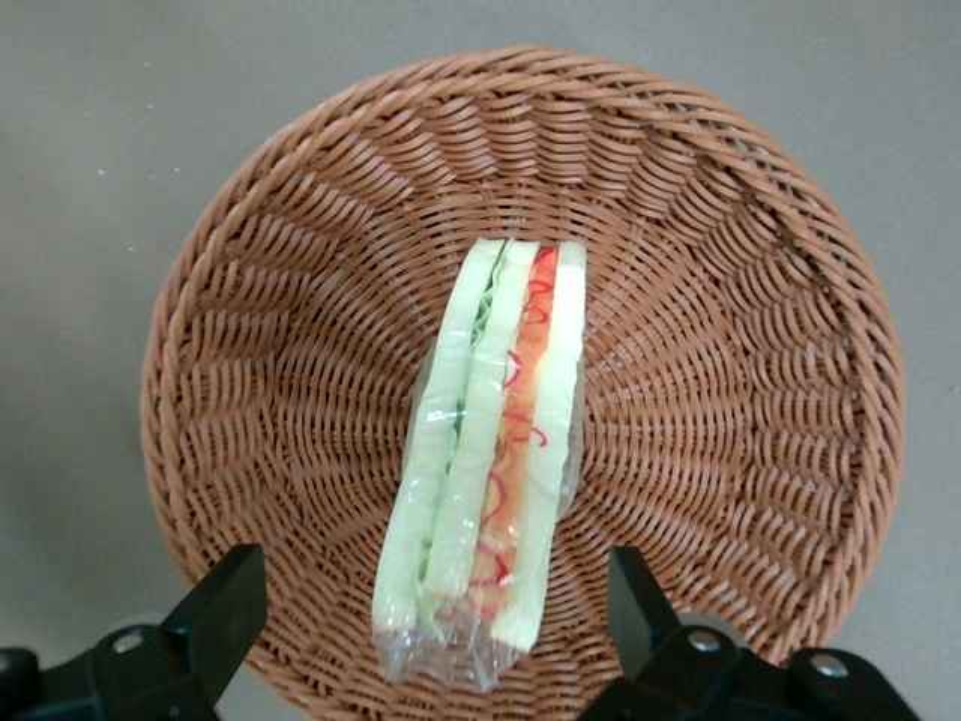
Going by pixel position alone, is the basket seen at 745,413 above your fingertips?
Yes.

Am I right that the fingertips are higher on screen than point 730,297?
No.

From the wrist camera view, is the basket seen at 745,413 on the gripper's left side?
No.

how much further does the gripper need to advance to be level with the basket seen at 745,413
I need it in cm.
9.9 cm.

